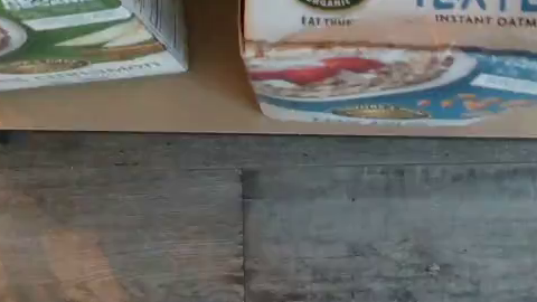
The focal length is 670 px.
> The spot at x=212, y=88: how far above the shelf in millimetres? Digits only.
0
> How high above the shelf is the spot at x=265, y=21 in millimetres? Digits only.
200
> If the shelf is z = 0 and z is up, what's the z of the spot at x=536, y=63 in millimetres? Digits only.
196
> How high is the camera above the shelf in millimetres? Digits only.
414
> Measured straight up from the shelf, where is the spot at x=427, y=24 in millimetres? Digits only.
197
